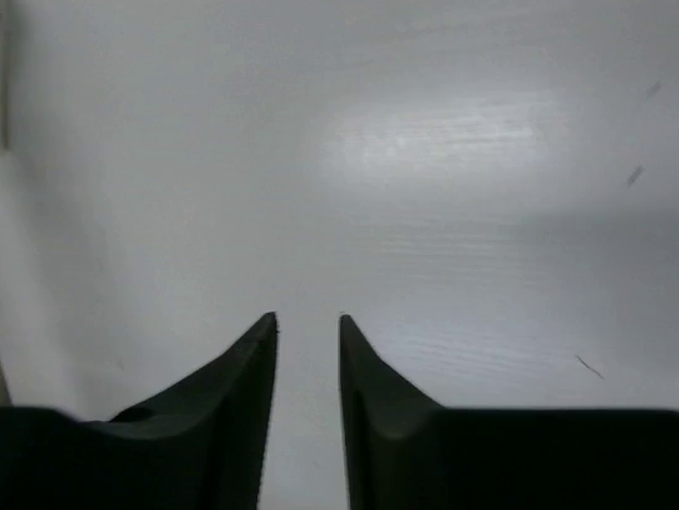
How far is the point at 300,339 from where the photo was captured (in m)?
0.357

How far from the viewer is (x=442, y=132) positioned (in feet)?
0.873

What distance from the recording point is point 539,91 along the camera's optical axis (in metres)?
0.237

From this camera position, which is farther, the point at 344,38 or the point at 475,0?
the point at 344,38

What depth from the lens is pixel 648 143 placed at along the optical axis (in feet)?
0.719

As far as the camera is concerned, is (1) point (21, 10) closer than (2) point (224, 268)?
No

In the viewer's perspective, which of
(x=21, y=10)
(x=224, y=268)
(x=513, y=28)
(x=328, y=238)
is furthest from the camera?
(x=21, y=10)

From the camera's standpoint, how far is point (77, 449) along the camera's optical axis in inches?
1.68

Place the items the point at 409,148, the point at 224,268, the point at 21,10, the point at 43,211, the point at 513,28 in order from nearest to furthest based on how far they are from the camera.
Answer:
1. the point at 513,28
2. the point at 409,148
3. the point at 224,268
4. the point at 21,10
5. the point at 43,211

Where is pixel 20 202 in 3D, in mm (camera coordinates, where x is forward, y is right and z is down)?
(534, -354, -58)

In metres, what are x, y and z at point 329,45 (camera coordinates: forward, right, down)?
(0.289, -0.006, -0.122)

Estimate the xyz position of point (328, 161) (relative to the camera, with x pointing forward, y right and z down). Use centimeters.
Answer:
(30.8, -0.7, -5.8)

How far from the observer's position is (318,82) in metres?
0.299

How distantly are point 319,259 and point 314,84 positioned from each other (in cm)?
11.1

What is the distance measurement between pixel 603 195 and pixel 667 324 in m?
0.067

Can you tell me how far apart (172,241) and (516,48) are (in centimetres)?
29.5

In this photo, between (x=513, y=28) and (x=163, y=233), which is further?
(x=163, y=233)

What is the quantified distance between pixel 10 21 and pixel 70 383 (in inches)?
15.45

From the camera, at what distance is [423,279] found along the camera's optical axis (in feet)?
0.961

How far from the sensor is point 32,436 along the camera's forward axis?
4.0cm

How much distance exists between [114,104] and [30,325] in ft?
1.131

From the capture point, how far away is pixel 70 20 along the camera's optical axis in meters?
0.412

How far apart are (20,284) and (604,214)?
24.35 inches
